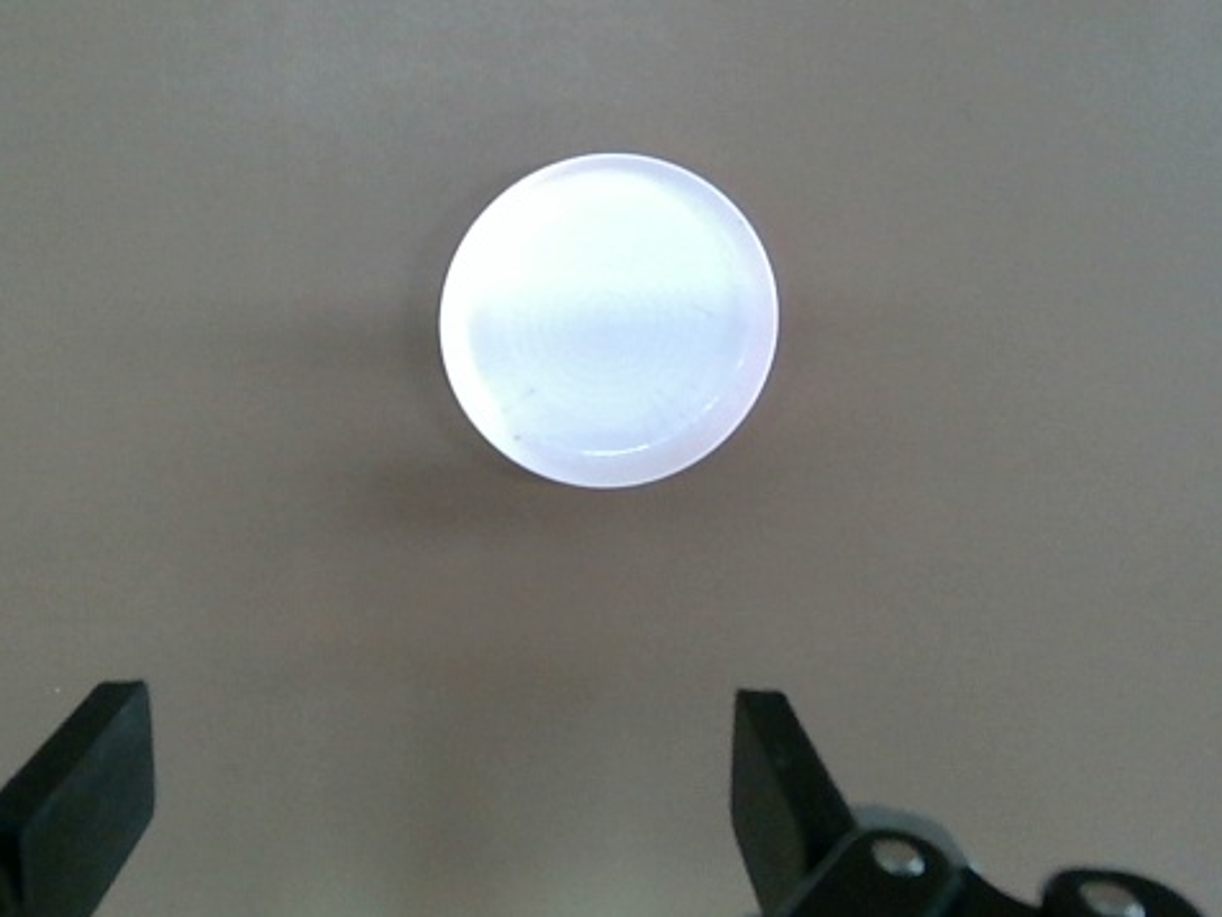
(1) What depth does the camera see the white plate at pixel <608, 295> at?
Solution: 553 millimetres
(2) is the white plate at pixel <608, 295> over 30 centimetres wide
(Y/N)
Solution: N
